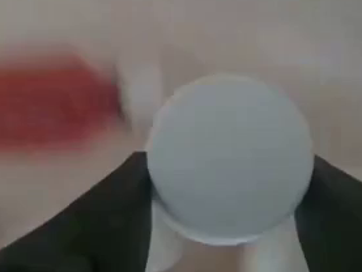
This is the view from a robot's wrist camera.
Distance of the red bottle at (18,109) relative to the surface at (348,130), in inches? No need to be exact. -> 6 inches
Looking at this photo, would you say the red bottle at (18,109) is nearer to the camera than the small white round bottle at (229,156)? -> no
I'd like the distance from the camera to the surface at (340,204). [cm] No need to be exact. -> 8 centimetres
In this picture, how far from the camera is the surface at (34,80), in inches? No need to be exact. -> 8 inches
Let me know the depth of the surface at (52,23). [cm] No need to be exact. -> 21 centimetres
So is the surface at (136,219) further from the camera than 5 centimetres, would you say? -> yes
